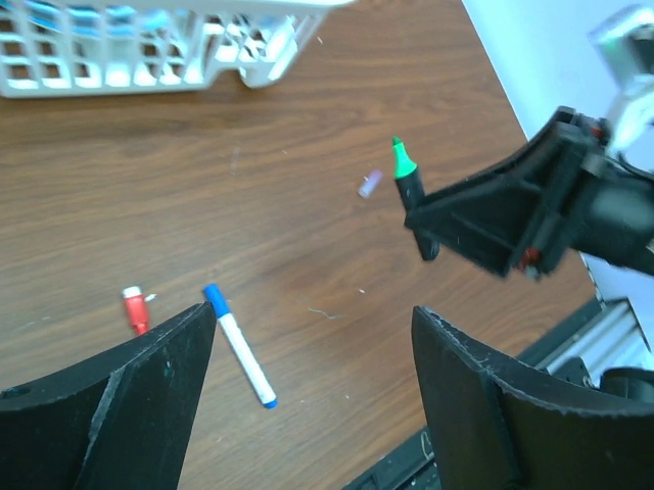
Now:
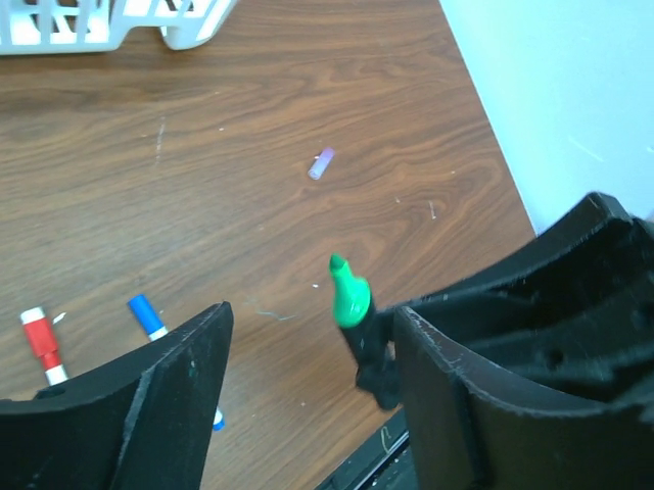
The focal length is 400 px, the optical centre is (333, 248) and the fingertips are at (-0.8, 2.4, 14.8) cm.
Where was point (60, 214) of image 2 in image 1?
[156, 215]
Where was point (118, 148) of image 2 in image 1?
[202, 165]
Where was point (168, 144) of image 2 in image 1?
[241, 163]
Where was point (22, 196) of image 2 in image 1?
[129, 199]
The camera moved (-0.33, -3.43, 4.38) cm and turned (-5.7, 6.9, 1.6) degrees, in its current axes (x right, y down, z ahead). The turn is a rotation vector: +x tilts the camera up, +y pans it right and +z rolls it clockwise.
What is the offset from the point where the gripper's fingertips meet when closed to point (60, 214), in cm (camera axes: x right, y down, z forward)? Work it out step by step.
Match in image 1: (156, 215)
Lens distortion: small
Without the rotation = (156, 215) rotated by (5.7, -6.9, -1.6) degrees = (90, 177)
Shift in y = 177 - 214 = -37 px
Pixels from centre = 177 - 248 = -71 px
Depth = (focal length * move down - pixels from centre * move ahead) / shift = (400 * (-3.43) - (-71) * 4.38) / (-37) = (-1372 - (-310.98)) / (-37) = -1061.02 / (-37) = 28.7 cm
Right of the camera ~ -19.9 cm
Down from the camera ~ -2.4 cm
From the fingertips = (right, down, depth) - fingertips = (-19.9, -2.4, 28.7) - (-0.8, 2.4, 14.8) = (-19.1, -4.8, 13.9) cm
Would closing now pinch that exact spot? no
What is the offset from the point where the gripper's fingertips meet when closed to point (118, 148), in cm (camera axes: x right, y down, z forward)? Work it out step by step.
Match in image 1: (202, 165)
Lens distortion: small
Without the rotation = (202, 165) rotated by (5.7, -6.9, -1.6) degrees = (139, 122)
Shift in y = 122 - 148 = -26 px
Pixels from centre = 122 - 248 = -126 px
Depth = (focal length * move down - pixels from centre * move ahead) / shift = (400 * (-3.43) - (-126) * 4.38) / (-26) = (-1372 - (-551.88)) / (-26) = -820.12 / (-26) = 31.5 cm
Right of the camera ~ -17.2 cm
Down from the camera ~ -8.0 cm
From the fingertips = (right, down, depth) - fingertips = (-17.2, -8.0, 31.5) - (-0.8, 2.4, 14.8) = (-16.4, -10.4, 16.7) cm
Would closing now pinch that exact spot? no
